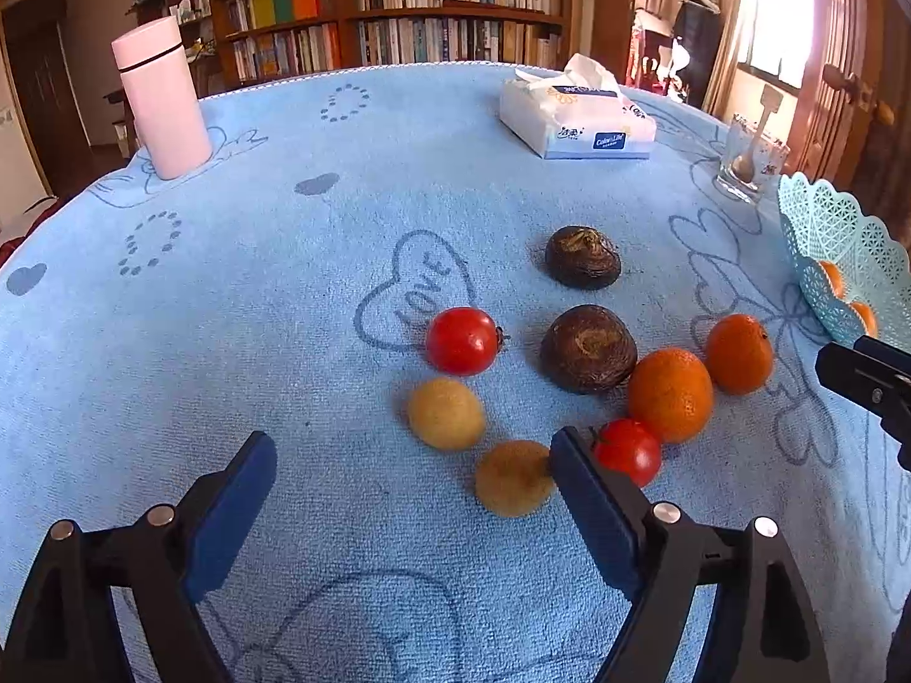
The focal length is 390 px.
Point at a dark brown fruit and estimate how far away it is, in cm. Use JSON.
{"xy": [587, 351], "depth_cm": 14.5}
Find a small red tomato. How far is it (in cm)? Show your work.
Pixel: (464, 339)
Opposite edges: (427, 329), (497, 352)
Span in pixels = √((497 − 427)² + (352 − 329)²) = 74 px
Physical span ≈ 2.9 cm
Depth = focal length × physical span ÷ span in pixels = 390 × 2.9 ÷ 74 = 15.3 cm
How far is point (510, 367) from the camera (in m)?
0.164
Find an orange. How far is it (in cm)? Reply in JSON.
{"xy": [669, 385], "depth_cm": 12.0}
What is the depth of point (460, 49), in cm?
107.8
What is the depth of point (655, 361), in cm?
13.0
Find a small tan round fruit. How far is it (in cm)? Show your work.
Pixel: (446, 413)
Opposite edges: (408, 413), (483, 413)
Span in pixels = 483 − 408 = 75 px
Physical span ≈ 2.6 cm
Depth = focal length × physical span ÷ span in pixels = 390 × 2.6 ÷ 75 = 13.5 cm
